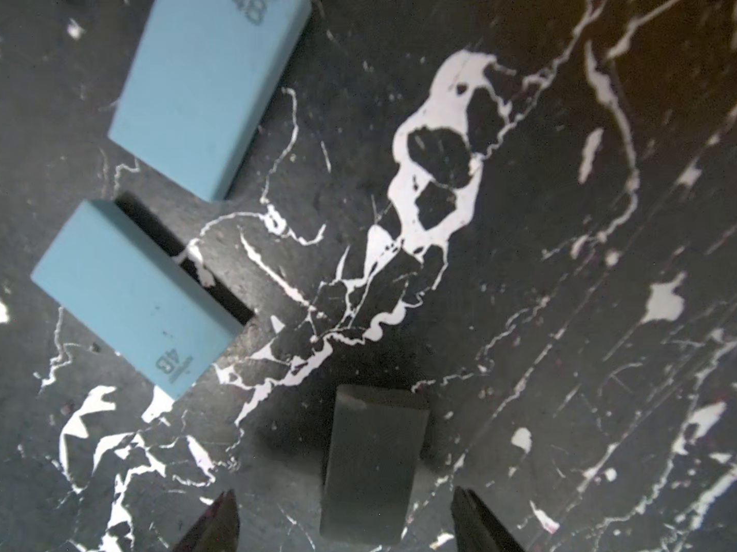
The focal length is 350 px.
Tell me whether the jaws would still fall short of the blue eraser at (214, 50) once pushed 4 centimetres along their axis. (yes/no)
No
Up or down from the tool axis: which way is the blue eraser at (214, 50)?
Up
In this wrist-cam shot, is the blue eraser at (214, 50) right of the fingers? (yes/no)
No
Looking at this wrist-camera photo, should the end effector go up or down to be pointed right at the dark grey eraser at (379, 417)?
up
